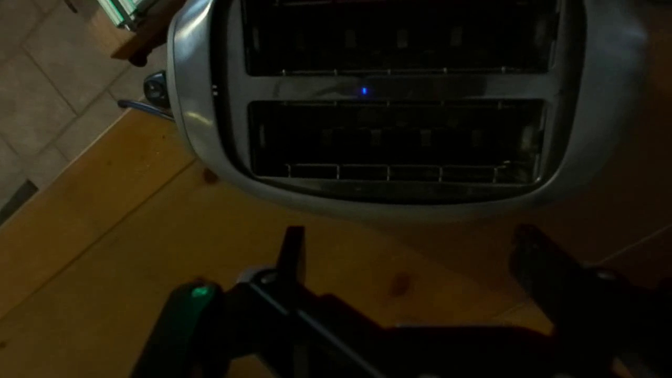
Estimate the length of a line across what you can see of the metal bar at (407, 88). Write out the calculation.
True size ≈ 14.1 cm
Edge pixels: (249, 89), (557, 88)
Size in pixels = √((557 - 249)² + (89 - 88)²) = 308 px
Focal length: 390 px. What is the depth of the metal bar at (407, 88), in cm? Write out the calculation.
Depth = focal length · true size / size in pixels = 390 · 14.1 / 308 = 17.9 cm
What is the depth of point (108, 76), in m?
1.176
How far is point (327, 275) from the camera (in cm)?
40.1
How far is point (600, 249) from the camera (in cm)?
34.7
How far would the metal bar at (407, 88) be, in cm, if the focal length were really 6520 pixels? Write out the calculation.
Depth = focal length · true size / size in pixels = 6520 · 14.1 / 308 = 298.5 cm
